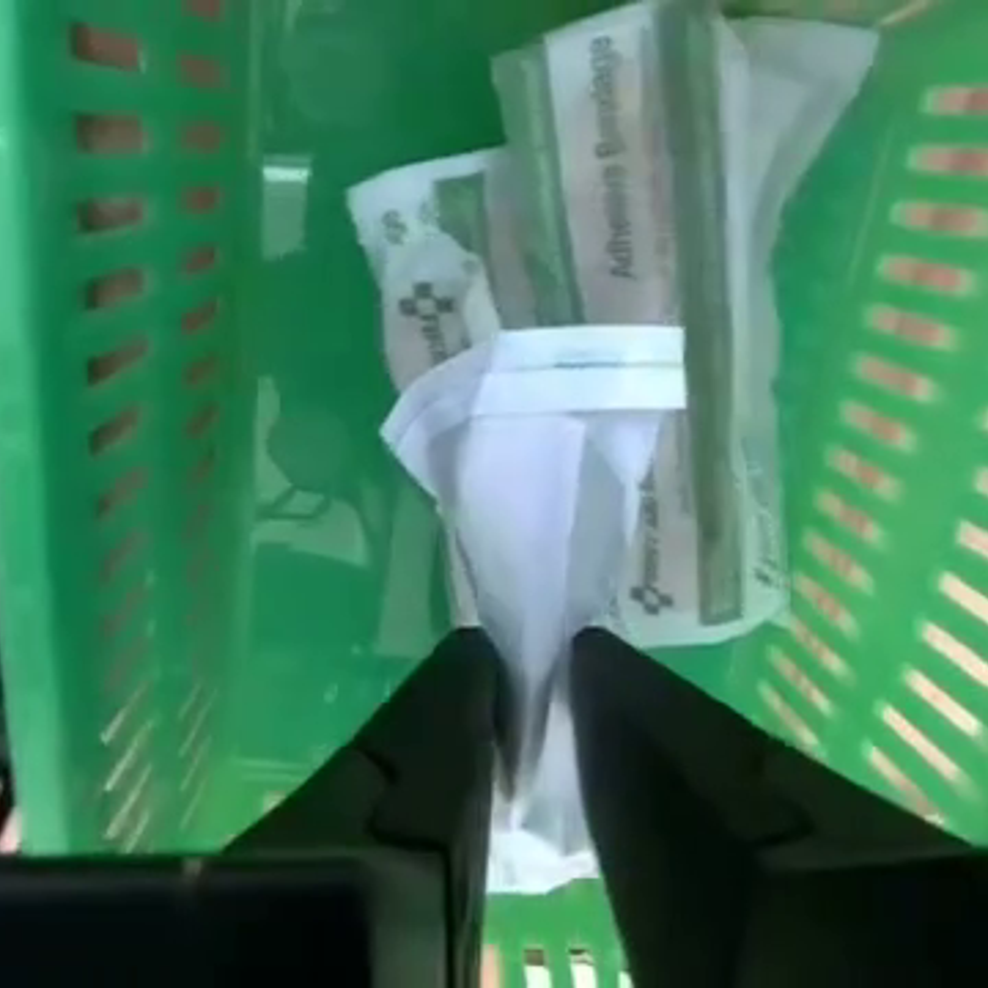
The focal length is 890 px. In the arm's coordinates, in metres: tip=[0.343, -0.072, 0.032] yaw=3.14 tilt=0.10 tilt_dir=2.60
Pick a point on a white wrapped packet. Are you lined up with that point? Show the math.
White wrapped packet: pixel (522, 522)
Where the gripper would land: (523, 657)
Gap right in the picture ≈ -0.001 m
Gap up in the picture ≈ 0.020 m
Picture right, in the arm's axes = (cos(yaw), sin(yaw)) = (cos(3.14), sin(3.14)) = (-1.000, 0.002)
Picture up, in the arm's axes = (-sin(yaw), cos(yaw)) = (-0.002, -1.000)
Move = gap right × picture right + gap up × picture up = -0.001 × (-1.000, 0.002) + 0.020 × (-0.002, -1.000) = (0.001, -0.020) m
Goal = tip + move = (0.343, -0.072) + (0.001, -0.020) = (0.344, -0.092) m
Distance to move = √(0.001² + (-0.020)²) = 0.02002 m
Lined up (within 0.02 m)? 0.02002 ≥ 0.02, so no
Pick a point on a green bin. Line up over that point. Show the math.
Green bin: pixel (108, 413)
Where the gripper would land: (523, 657)
Gap right in the picture ≈ -0.043 m
Gap up in the picture ≈ 0.035 m
Picture right, in the arm's axes = (cos(yaw), sin(yaw)) = (cos(3.14), sin(3.14)) = (-1.000, 0.002)
Picture up, in the arm's axes = (-sin(yaw), cos(yaw)) = (-0.002, -1.000)
Move = gap right × picture right + gap up × picture up = -0.043 × (-1.000, 0.002) + 0.035 × (-0.002, -1.000) = (0.043, -0.035) m
Goal = tip + move = (0.343, -0.072) + (0.043, -0.035) = (0.386, -0.107) m
Distance to move = √(0.043² + (-0.035)²) = 0.055 m
Already lined up (within 0.02 m)? 0.055 ≥ 0.02, so no
